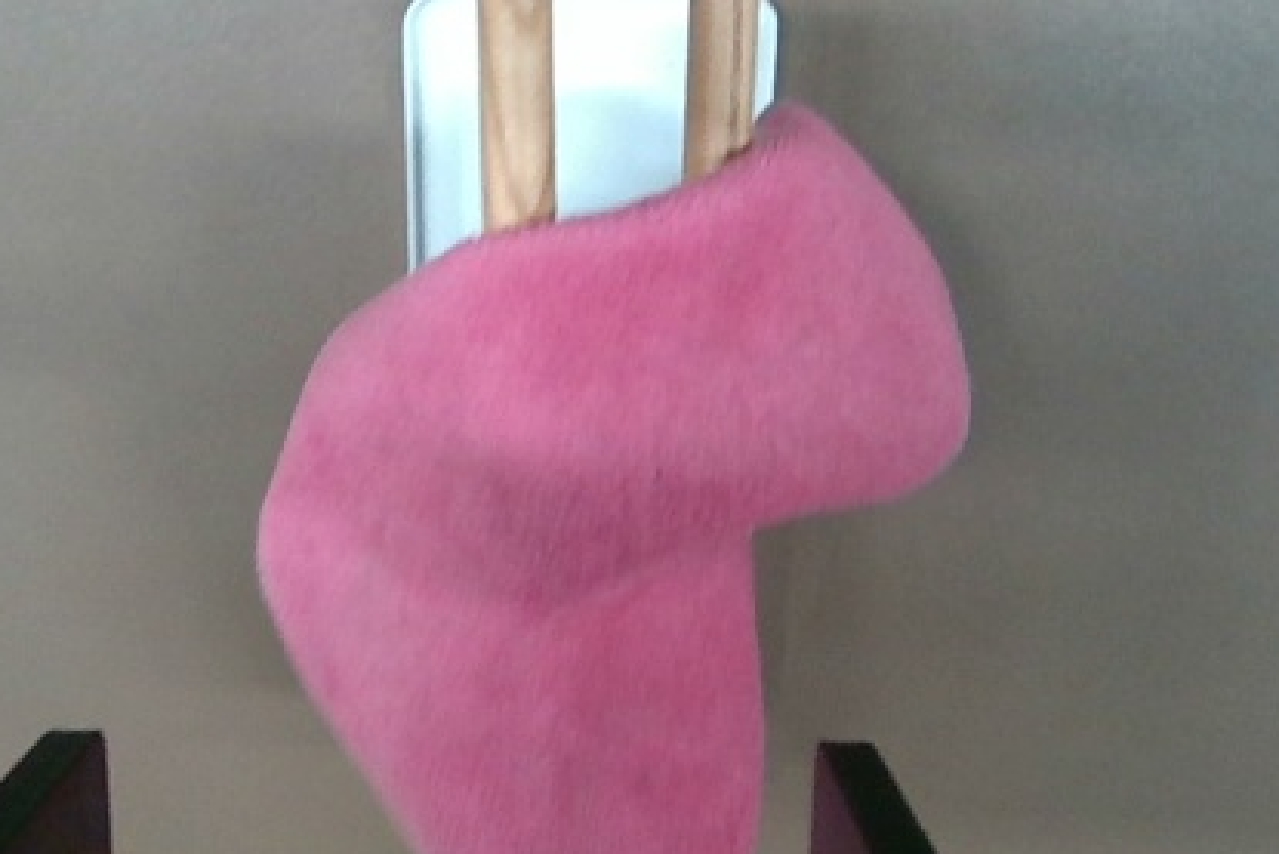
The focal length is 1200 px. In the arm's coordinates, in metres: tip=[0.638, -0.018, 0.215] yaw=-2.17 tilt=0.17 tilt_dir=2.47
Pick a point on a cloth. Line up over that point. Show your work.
Cloth: at (624, 528)
Going straight down, the gripper lands at: (494, 549)
Error right in the picture ≈ 0.027 m
Error up in the picture ≈ 0.004 m
Picture right, in the arm's axes = (cos(yaw), sin(yaw)) = (cos(-2.17), sin(-2.17)) = (-0.564, -0.826)
Picture up, in the arm's axes = (-sin(yaw), cos(yaw)) = (0.826, -0.564)
Move = error right × picture right + error up × picture up = 0.027 × (-0.564, -0.826) + 0.004 × (0.826, -0.564) = (-0.012, -0.025) m
New position = tip + move = (0.638, -0.018) + (-0.012, -0.025) = (0.626, -0.043) m
Distance to move = √((-0.012)² + (-0.025)²) = 0.028 m
Lined up already (within 0.02 m)? 0.028 ≥ 0.02, so no
